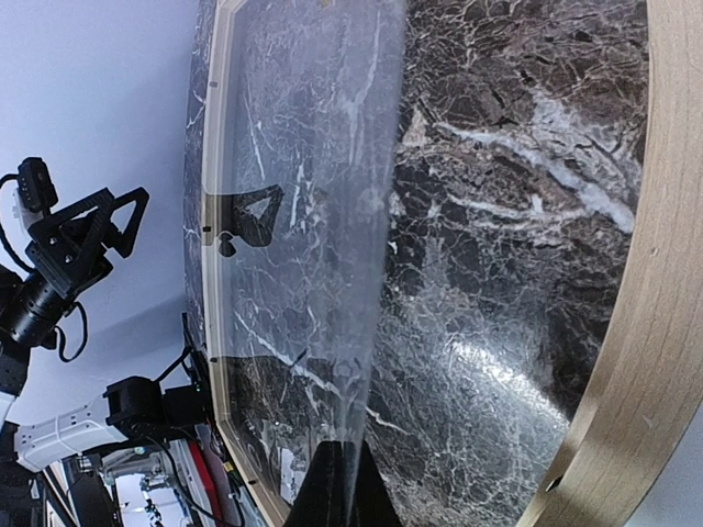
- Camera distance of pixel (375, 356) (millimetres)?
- Depth: 161 millimetres.
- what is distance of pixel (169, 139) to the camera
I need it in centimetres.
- About 55 centimetres from the camera.
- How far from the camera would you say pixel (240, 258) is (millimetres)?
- Looks like 317 millimetres.
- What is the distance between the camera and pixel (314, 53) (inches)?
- That's 7 inches.
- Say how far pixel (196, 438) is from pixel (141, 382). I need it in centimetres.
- It comes to 36 centimetres.
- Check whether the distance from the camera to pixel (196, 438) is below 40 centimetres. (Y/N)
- N
